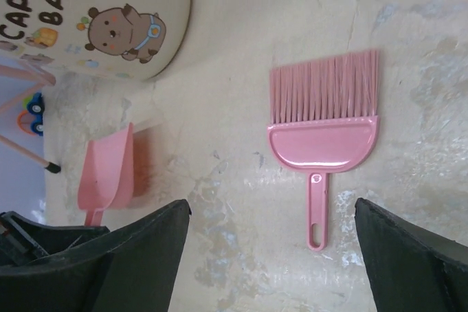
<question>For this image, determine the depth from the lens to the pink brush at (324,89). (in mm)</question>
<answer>303 mm.</answer>
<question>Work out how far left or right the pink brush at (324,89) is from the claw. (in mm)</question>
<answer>Right by 55 mm.</answer>
